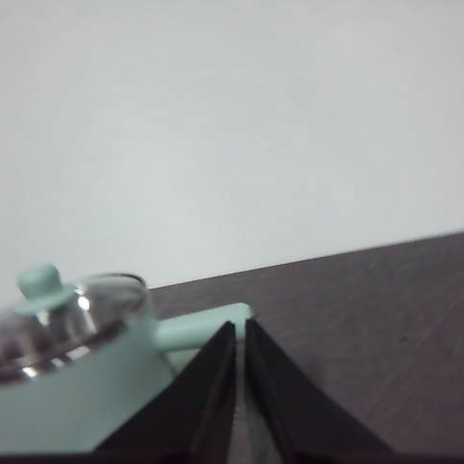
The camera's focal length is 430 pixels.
wrist-cam fingertip alignment to the steamer @ x=67, y=388: Left: 119 mm, down: 141 mm.
